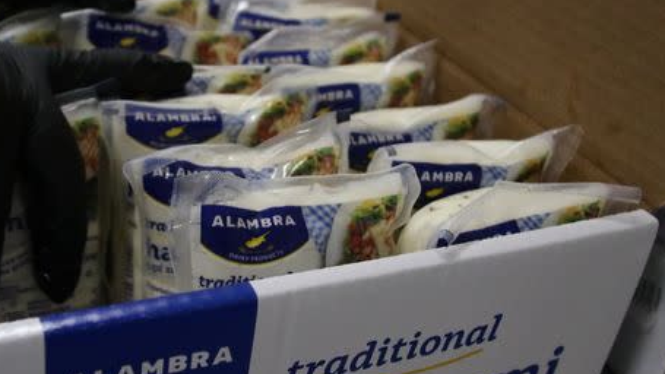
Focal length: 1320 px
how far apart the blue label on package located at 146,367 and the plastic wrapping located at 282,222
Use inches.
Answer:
approx. 4in
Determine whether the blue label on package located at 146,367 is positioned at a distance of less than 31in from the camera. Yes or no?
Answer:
yes
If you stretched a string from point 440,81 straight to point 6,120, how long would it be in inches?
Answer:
approx. 12in
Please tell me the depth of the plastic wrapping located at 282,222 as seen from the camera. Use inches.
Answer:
approx. 25in
